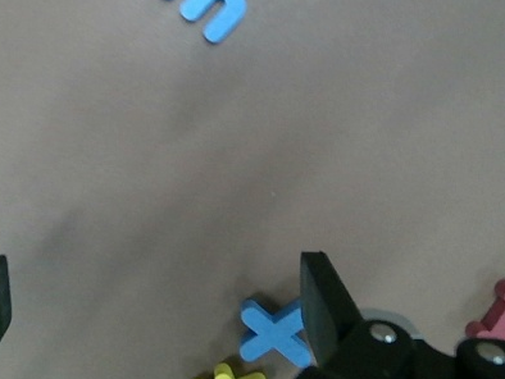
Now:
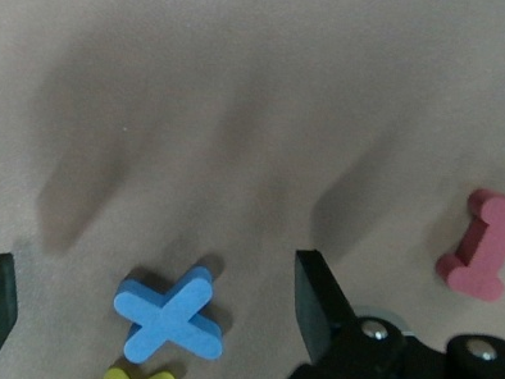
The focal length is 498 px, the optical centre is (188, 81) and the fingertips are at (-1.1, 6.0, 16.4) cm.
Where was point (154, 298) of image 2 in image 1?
[268, 315]
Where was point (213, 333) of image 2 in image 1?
[306, 347]
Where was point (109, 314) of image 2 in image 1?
[231, 322]
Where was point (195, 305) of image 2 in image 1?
[298, 325]
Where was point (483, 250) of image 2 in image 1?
[503, 322]
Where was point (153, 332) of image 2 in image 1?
[264, 340]
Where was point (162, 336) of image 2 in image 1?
[270, 344]
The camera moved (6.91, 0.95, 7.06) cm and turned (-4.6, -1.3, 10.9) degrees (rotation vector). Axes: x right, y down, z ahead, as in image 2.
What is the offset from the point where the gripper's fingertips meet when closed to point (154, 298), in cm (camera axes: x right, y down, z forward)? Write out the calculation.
Same point in image 1: (268, 315)
Lens distortion: small
Without the rotation = (268, 315) rotated by (4.6, 1.3, -10.9) degrees = (315, 249)
Shift in x = 315 - 154 = 161 px
Pixels from centre = 315 - 188 = 127 px
Depth = (focal length * move right - pixels from centre * move ahead) / shift = (498 * 6.91 - 127 * 7.06) / 161 = (3441.18 - 896.62) / 161 = 2544.56 / 161 = 15.8 cm
Right of the camera = (x - centre x) * depth / focal length = (154 - 188) * 15.8 / 498 = -1.1 cm
Down from the camera = (y - centre y) * depth / focal length = (298 - 81) * 15.8 / 498 = 6.9 cm
Offset = (right, down, depth) - fingertips = (-1.1, 6.9, 15.8) - (-1.1, 6.0, 16.4) = (0.0, 0.9, -0.6) cm
Between the fingers? yes
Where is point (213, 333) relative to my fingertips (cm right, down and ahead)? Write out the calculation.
Same point in image 1: (306, 347)
Lens distortion: small
Without the rotation = (306, 347) rotated by (4.6, 1.3, -10.9) degrees = (357, 273)
Shift in x = 357 - 213 = 144 px
Pixels from centre = 357 - 188 = 169 px
Depth = (focal length * move right - pixels from centre * move ahead) / shift = (498 * 6.91 - 169 * 7.06) / 144 = (3441.18 - 1193.14) / 144 = 2248.04 / 144 = 15.6 cm
Right of the camera = (x - centre x) * depth / focal length = (213 - 188) * 15.6 / 498 = 0.8 cm
Down from the camera = (y - centre y) * depth / focal length = (333 - 81) * 15.6 / 498 = 7.9 cm
Offset = (right, down, depth) - fingertips = (0.8, 7.9, 15.6) - (-1.1, 6.0, 16.4) = (1.9, 1.9, -0.8) cm
Between the fingers? no
